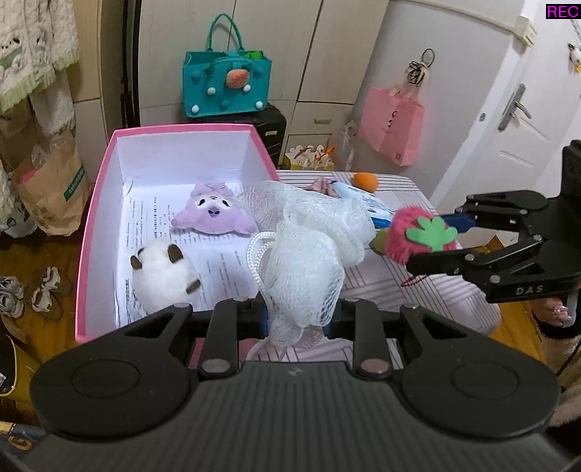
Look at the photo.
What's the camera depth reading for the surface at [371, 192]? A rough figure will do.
Approx. 505 mm
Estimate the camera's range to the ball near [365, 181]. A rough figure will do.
Approx. 500 mm
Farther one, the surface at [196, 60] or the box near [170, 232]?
The surface at [196, 60]
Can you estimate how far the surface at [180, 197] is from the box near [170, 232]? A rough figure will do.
Approx. 70 mm
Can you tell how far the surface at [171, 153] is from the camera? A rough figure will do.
Approx. 355 mm
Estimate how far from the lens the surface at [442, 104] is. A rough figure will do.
Approx. 843 mm
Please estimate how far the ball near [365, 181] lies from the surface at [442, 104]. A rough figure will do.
Approx. 664 mm
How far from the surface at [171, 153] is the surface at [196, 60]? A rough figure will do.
Approx. 642 mm
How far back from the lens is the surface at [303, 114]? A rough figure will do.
Approx. 1238 mm
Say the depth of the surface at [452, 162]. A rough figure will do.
Approx. 864 mm
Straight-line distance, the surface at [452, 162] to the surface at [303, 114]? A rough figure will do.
Approx. 729 mm
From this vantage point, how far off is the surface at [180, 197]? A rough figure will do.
Approx. 388 mm
